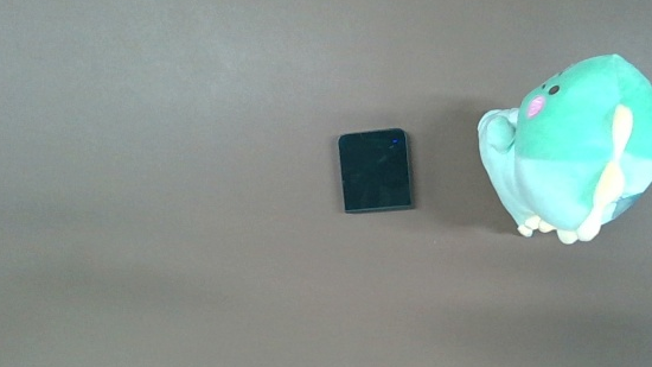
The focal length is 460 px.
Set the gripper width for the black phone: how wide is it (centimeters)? That'd be about 7.3 centimeters.
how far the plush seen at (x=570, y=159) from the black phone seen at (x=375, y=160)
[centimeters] Straight line: 21.5 centimeters.
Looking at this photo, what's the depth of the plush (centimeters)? About 31.7 centimeters from the camera.
